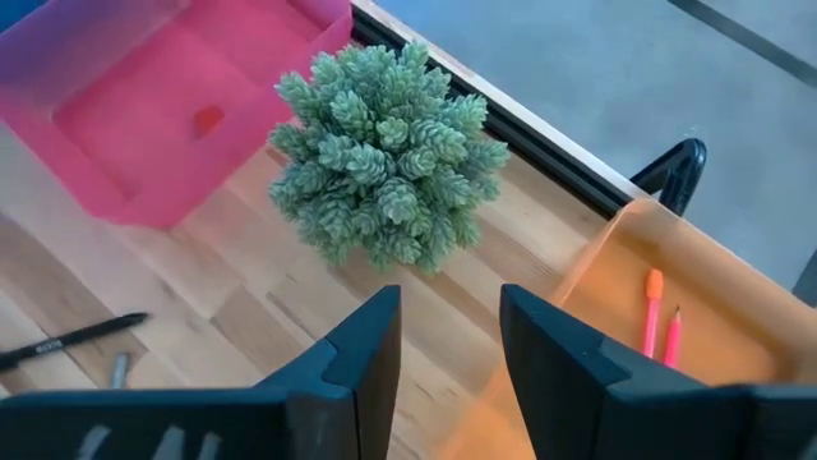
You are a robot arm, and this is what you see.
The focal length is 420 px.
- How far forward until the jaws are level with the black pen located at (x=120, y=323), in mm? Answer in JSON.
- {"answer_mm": 181}
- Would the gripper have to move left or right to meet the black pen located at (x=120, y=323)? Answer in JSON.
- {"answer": "left"}
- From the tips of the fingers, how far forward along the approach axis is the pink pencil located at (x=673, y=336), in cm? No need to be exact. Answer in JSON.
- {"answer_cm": 18}
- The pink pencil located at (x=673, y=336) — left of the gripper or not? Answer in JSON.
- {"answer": false}
